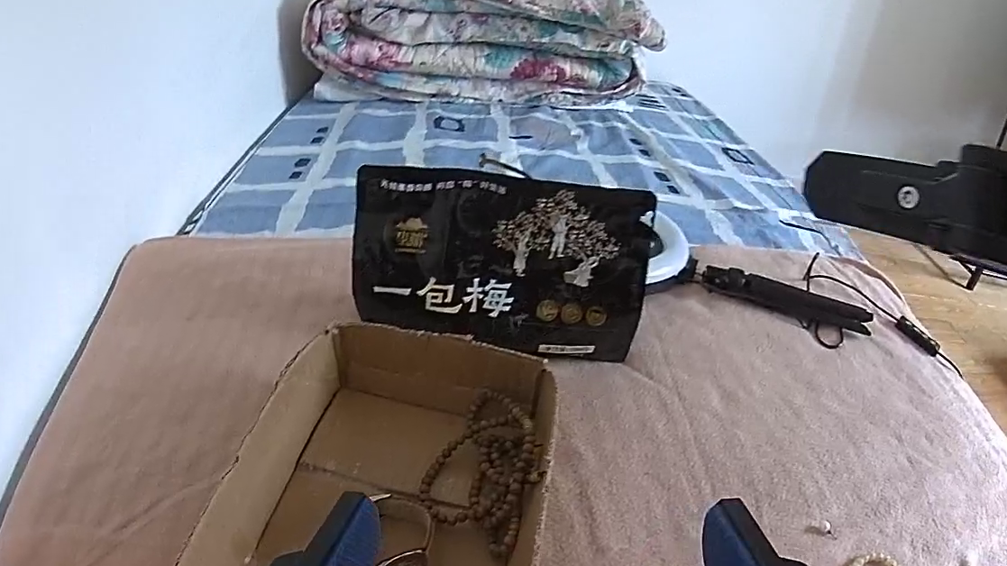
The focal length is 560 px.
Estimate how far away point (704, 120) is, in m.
1.232
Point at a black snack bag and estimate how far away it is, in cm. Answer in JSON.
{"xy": [506, 260], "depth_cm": 43.6}
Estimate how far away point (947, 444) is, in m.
0.449
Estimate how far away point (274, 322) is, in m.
0.467
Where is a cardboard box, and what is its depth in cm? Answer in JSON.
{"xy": [365, 406], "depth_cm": 40.2}
